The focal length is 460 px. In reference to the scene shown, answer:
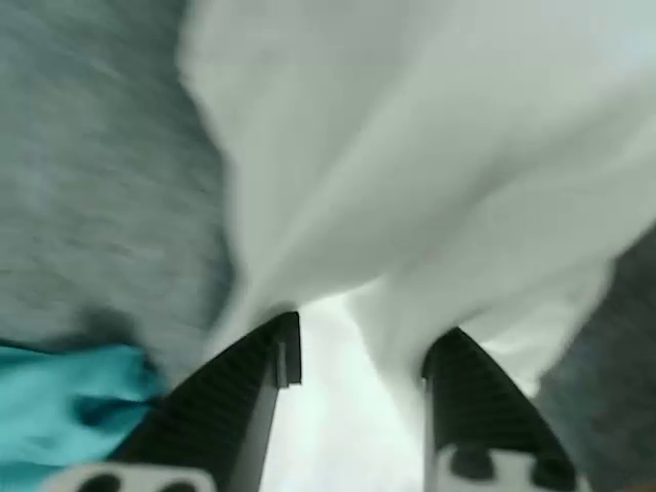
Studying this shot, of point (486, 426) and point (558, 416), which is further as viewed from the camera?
point (558, 416)

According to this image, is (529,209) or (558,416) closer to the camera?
(529,209)

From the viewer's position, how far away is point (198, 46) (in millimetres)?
143

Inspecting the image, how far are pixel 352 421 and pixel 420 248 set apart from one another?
7.4 centimetres

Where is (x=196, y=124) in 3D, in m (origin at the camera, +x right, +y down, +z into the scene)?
(-0.043, -0.040, 0.152)

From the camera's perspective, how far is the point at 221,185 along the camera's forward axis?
15.9cm

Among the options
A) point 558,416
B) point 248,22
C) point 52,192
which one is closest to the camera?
point 248,22

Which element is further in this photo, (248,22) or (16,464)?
(16,464)

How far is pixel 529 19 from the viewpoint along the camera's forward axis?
13.2 centimetres

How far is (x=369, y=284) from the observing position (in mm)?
160

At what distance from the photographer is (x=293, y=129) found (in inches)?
5.70

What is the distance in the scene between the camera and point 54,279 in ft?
0.574

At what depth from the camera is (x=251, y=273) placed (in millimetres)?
162

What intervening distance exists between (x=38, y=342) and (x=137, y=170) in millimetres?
86

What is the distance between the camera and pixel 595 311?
172 mm

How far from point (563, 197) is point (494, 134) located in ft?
0.098

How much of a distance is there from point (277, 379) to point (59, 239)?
10.3 cm

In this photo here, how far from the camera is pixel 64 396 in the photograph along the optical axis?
168 mm

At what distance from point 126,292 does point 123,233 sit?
2.4 cm

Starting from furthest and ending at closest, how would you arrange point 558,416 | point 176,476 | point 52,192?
1. point 558,416
2. point 52,192
3. point 176,476

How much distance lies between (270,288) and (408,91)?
7.8cm

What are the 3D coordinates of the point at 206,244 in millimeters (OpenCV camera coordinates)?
(-43, -1, 168)

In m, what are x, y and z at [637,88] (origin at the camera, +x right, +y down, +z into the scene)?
(0.091, -0.046, 0.135)
